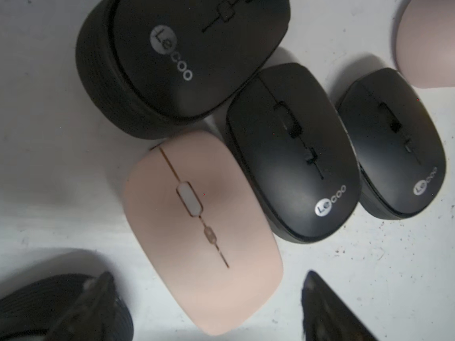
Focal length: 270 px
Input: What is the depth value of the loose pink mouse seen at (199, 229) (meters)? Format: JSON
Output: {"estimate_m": 0.119}
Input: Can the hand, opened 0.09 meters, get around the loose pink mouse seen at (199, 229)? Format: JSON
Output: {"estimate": true}
